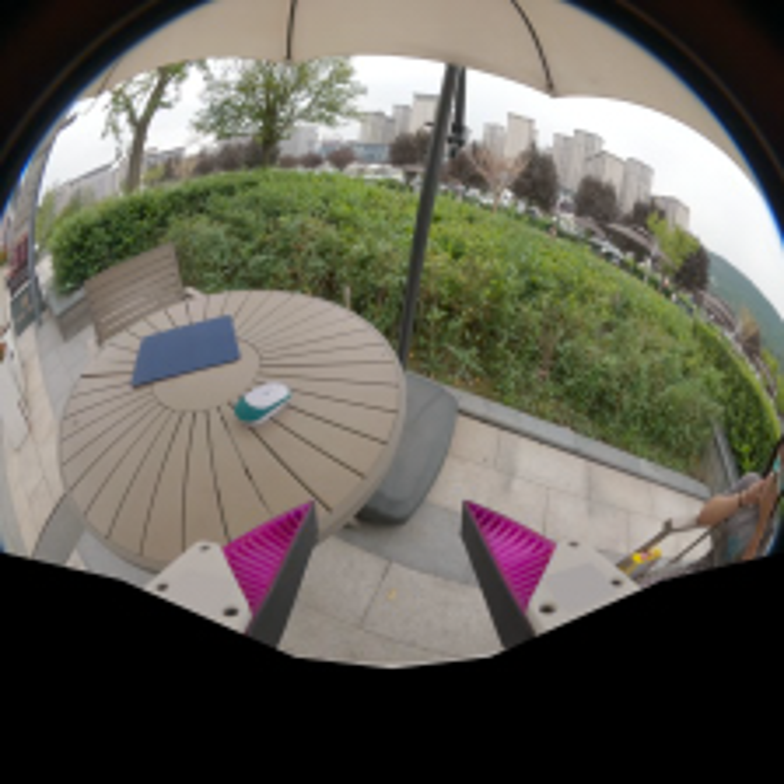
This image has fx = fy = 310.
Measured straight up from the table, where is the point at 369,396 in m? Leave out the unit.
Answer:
0.000
